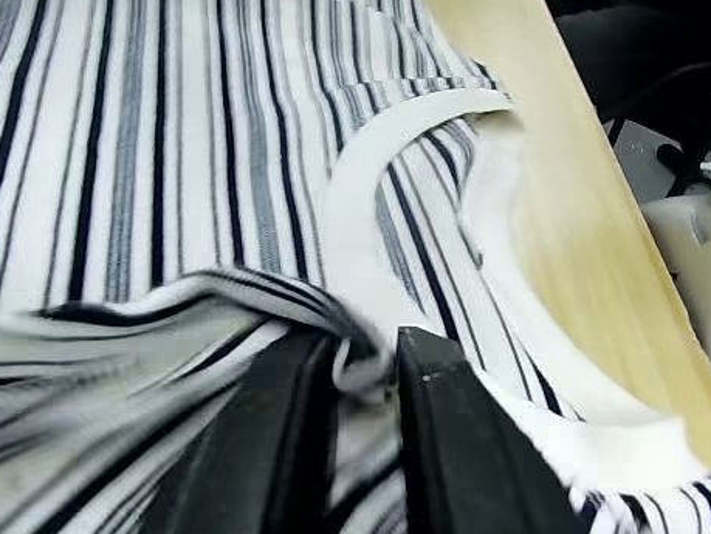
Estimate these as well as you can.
In terms of distance from the camera, does the point at (431, 352) exceed the point at (498, 325)?
Answer: nope
How distant is the point at (587, 152) from the point at (498, 325), in mm?
Answer: 142
What depth does the camera see the point at (697, 485) at, in mm?
Answer: 109
depth of the point at (440, 345)
(Unit: mm)
Answer: 82
